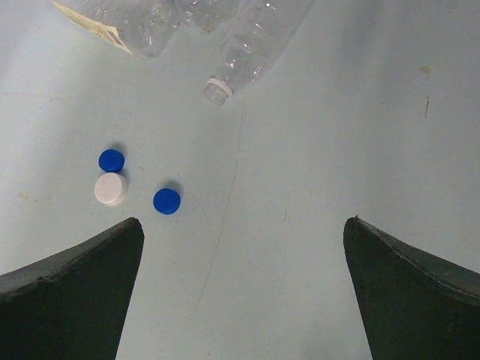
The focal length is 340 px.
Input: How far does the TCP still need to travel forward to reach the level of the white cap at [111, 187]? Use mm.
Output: 181 mm.
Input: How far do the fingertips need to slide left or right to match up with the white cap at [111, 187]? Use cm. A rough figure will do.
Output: 16 cm left.
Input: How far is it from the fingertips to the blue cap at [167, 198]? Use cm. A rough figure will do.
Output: 27 cm.
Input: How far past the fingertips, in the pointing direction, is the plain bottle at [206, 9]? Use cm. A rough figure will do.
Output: 39 cm.
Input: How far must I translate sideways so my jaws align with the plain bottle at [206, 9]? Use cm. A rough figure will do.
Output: 5 cm left.
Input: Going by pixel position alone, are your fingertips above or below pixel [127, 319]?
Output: Above.
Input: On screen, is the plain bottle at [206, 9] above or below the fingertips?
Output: Above.
